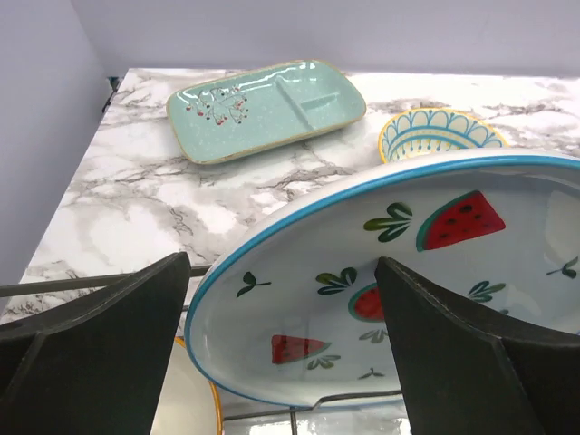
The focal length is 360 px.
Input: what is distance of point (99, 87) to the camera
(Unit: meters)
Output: 0.49 m
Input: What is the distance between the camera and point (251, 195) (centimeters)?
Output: 36 cm
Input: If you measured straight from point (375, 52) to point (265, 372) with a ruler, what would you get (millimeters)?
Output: 445 mm
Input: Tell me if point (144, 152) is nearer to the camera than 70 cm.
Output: Yes
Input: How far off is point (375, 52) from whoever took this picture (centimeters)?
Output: 48 cm
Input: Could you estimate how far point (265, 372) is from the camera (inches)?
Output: 8 in
